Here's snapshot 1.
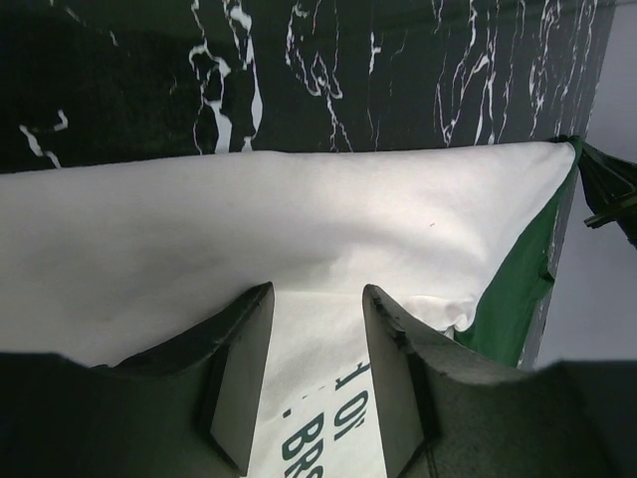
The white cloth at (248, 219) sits 13.4 cm from the camera.
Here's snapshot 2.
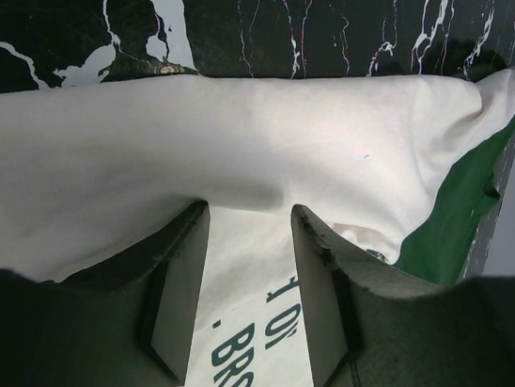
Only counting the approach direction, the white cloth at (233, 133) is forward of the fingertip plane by 2.3 cm.
